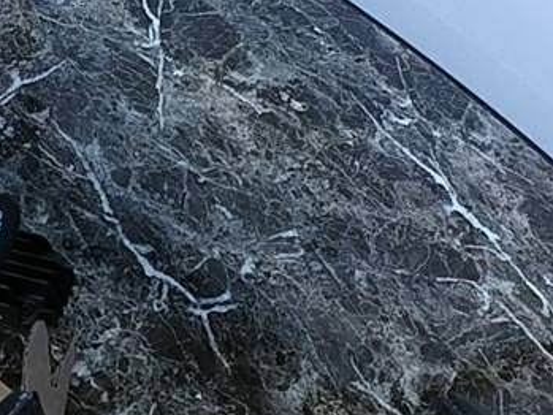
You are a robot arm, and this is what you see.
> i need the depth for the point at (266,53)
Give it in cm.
50.0 centimeters
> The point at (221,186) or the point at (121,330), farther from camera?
The point at (221,186)
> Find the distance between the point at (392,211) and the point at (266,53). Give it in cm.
18.9 centimeters
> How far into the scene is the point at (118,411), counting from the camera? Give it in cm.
31.6 centimeters
